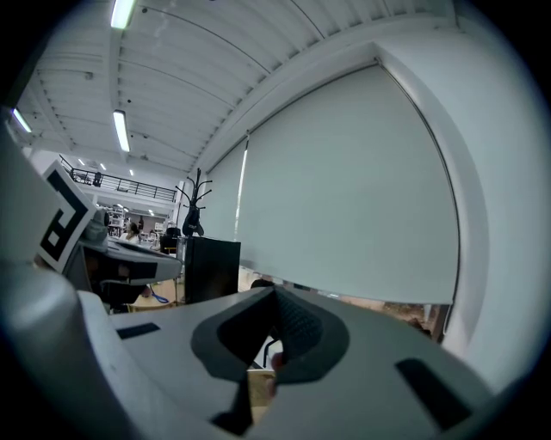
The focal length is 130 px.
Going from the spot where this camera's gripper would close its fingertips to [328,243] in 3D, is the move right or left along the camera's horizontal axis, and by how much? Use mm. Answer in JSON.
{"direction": "right", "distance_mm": 302}

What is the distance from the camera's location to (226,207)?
165.7cm

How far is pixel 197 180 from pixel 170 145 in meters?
2.05

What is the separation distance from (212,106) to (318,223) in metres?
2.20

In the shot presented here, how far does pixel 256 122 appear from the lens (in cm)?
147.4

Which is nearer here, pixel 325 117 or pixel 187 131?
pixel 325 117

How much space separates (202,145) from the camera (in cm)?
220.7

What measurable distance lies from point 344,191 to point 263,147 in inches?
42.36

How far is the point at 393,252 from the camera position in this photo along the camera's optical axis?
481mm

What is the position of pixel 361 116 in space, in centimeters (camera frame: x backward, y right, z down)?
(-64.6, 57.0, -71.5)

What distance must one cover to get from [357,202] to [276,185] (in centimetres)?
65.9

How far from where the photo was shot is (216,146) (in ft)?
6.49

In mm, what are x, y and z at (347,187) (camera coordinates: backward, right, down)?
(-681, 404, -195)

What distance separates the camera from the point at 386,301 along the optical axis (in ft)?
1.47

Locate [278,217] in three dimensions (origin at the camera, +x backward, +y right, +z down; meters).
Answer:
(-1.006, 0.012, -0.030)

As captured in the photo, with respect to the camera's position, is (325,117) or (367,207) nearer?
(367,207)

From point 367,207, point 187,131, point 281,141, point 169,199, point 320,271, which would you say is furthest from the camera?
point 169,199

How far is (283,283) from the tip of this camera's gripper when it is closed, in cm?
86.8

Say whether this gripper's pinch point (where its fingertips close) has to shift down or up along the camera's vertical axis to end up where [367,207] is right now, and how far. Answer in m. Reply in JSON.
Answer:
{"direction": "up", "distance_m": 0.127}

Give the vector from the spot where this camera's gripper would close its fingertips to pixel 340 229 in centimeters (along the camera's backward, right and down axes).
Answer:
(-57.1, 35.9, -1.2)

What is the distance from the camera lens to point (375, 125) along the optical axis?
0.58 meters

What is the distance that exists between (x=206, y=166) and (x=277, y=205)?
2.41 meters

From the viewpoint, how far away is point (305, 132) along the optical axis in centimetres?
95.8

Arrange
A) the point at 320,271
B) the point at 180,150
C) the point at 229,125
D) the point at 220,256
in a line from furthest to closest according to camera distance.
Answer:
the point at 180,150
the point at 229,125
the point at 220,256
the point at 320,271

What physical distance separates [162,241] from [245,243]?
1838 millimetres

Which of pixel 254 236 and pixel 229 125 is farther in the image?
pixel 229 125

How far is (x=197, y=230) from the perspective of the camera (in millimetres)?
1116
